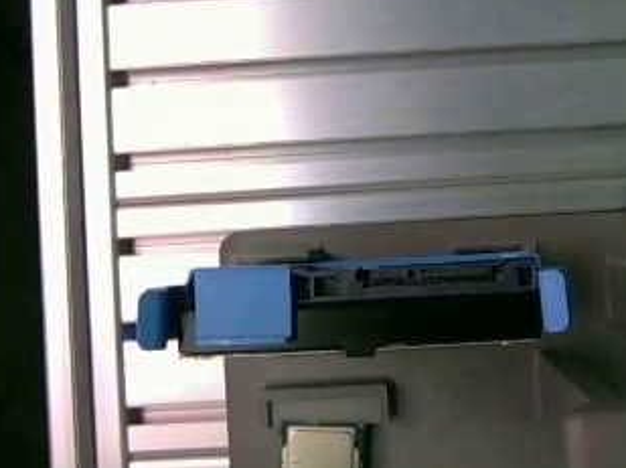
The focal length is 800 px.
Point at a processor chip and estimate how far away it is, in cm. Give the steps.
Position in the image: (321, 456)
Opposite edges: (282, 464), (359, 464)
Size in pixels = 359 − 282 = 77 px
Physical size ≈ 3.4 cm
Depth = focal length × physical size / size in pixels = 800 × 3.4 / 77 = 35.3 cm
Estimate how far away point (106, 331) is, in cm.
37.5
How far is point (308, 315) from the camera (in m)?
0.220
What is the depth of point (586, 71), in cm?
37.9
